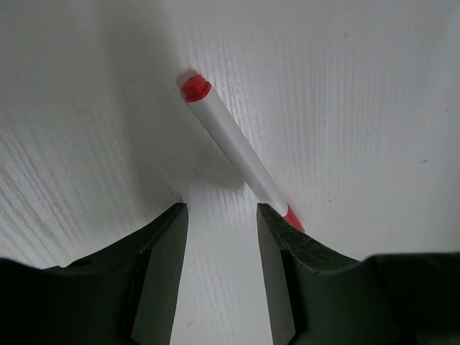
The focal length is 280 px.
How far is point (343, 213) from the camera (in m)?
0.197
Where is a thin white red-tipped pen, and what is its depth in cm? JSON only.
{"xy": [203, 100], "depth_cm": 12.2}
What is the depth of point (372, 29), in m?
0.139
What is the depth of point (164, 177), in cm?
13.6
